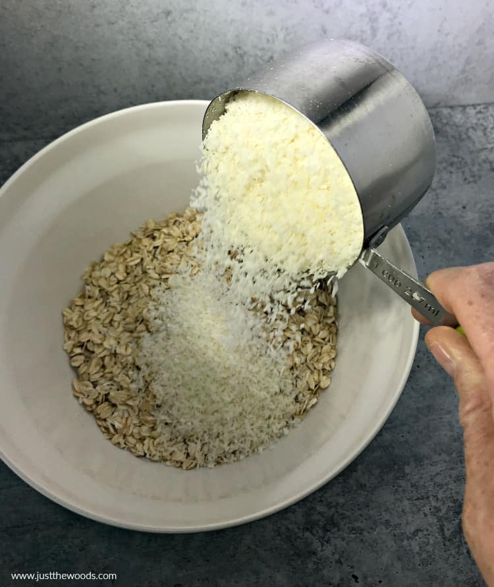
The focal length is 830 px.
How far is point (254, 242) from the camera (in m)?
0.366
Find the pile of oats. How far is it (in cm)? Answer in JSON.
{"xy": [134, 316], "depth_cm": 40.9}
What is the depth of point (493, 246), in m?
0.450
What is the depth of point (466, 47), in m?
0.438
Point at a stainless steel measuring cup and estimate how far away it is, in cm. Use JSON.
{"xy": [360, 140], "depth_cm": 31.5}
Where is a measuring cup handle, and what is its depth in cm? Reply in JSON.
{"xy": [408, 288], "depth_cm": 32.0}
